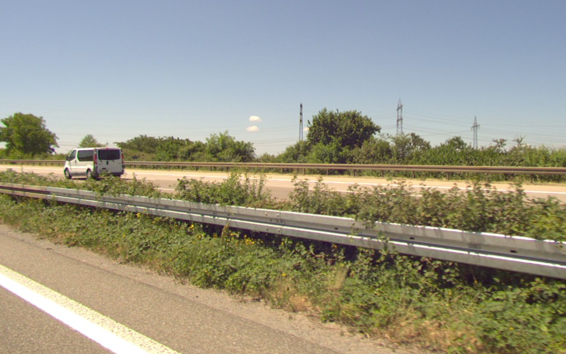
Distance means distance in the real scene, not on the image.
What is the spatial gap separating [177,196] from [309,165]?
70.3ft

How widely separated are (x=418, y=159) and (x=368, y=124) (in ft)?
18.4

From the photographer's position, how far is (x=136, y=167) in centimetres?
2573

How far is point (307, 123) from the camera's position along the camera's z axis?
33138 millimetres

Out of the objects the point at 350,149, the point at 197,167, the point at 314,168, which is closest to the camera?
the point at 314,168

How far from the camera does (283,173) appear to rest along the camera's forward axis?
110 ft

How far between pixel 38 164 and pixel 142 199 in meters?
59.5

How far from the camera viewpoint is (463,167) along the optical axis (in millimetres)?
22288

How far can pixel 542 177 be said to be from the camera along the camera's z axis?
72.8ft

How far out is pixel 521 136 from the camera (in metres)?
24.9

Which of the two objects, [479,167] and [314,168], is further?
[314,168]

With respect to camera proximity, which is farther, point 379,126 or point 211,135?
point 211,135

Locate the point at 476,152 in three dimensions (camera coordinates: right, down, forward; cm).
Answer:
(1112, -139, 2549)

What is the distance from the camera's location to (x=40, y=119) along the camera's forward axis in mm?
72652

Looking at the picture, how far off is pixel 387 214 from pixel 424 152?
17.8m

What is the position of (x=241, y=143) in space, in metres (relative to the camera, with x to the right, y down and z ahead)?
(-3.54, -2.87, 39.34)

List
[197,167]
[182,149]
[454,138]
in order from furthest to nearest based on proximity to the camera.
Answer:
[182,149]
[197,167]
[454,138]

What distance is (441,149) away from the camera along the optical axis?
2692 cm

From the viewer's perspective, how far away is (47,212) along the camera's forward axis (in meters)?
10.6

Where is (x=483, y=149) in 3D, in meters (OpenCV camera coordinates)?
(11.53, -1.55, 25.44)

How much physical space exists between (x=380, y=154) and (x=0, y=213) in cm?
2231

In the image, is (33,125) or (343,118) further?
(33,125)

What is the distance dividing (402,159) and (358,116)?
19.0ft
